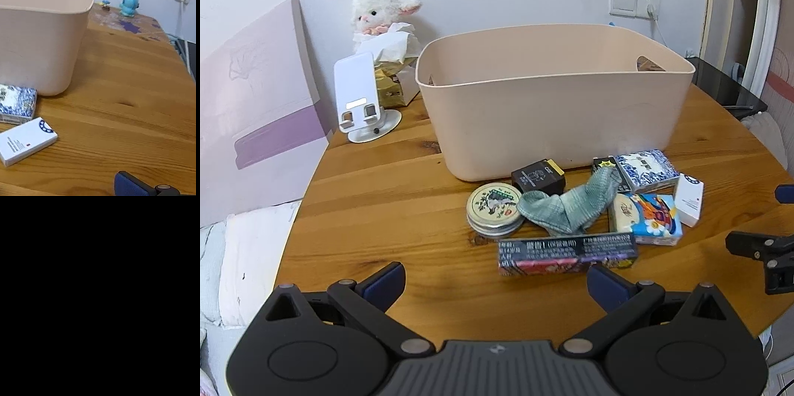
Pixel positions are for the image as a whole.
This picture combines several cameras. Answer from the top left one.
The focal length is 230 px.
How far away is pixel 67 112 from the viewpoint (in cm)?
27.8

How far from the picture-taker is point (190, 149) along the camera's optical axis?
287 millimetres

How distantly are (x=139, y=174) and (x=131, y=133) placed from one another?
5.8 centimetres

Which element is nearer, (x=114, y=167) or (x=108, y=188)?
(x=108, y=188)

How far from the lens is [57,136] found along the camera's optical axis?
22.8 centimetres

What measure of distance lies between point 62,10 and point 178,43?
44.1 cm

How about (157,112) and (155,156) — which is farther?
(157,112)

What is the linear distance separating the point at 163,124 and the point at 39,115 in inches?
6.53

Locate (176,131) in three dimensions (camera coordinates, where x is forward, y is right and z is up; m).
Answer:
(0.305, 0.110, -0.043)

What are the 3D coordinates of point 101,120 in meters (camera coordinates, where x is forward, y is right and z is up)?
(0.282, 0.005, -0.028)

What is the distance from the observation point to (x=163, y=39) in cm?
57.5

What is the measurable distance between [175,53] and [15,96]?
1.346 ft

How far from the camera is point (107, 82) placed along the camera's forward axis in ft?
1.154

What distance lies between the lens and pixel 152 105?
0.334 m

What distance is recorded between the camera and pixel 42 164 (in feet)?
0.698

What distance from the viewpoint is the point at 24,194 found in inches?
7.21

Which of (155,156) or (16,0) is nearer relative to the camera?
(155,156)
